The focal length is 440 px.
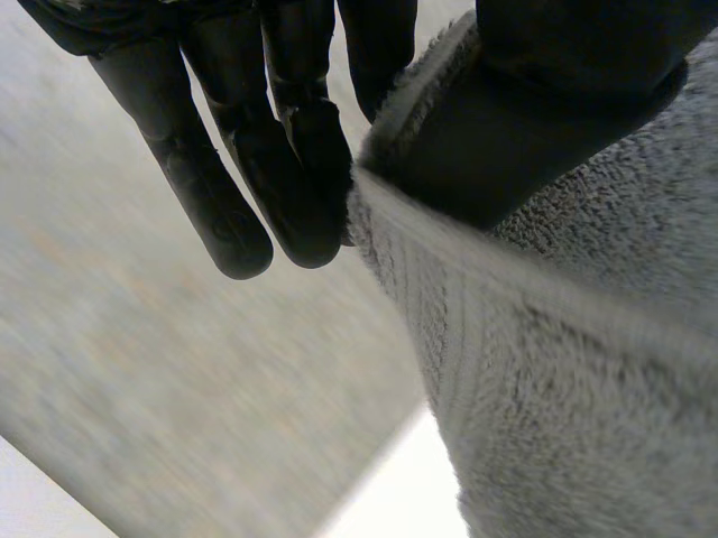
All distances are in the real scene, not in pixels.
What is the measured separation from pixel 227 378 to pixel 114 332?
0.18 meters

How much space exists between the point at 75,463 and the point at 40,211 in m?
0.37

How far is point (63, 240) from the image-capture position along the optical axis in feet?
2.12

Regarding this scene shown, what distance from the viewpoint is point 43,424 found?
0.62 metres

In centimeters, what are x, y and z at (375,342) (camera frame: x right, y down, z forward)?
(2.4, 11.3, 71.2)

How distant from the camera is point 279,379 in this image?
2.230ft

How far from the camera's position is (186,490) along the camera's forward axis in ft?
2.10

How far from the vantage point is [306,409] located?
68.2 cm

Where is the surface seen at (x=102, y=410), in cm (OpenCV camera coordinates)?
(-37.3, 20.1, 63.3)

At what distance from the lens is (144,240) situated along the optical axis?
0.66 metres

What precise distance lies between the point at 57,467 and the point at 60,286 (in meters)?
0.26

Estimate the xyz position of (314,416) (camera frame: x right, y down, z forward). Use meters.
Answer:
(-0.071, 0.224, 0.683)

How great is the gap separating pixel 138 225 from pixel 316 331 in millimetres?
316

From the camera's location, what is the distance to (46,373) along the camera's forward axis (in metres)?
0.62

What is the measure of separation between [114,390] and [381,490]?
412 millimetres

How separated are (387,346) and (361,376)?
0.204ft

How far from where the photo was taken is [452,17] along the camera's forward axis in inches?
31.08

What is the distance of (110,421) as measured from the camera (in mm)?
633
